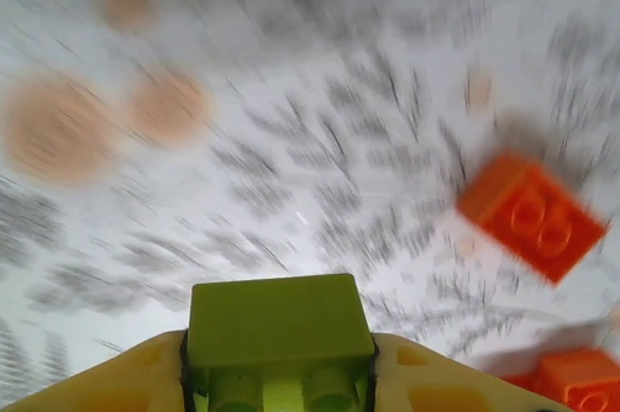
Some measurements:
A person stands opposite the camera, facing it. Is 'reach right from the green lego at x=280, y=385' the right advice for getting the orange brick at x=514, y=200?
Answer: no
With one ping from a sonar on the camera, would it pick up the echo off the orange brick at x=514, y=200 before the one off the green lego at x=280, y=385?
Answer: no
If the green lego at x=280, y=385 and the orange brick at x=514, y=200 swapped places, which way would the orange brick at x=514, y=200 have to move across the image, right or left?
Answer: left
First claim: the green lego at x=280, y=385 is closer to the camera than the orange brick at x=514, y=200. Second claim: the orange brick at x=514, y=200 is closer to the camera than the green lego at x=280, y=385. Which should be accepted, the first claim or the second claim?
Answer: the first claim
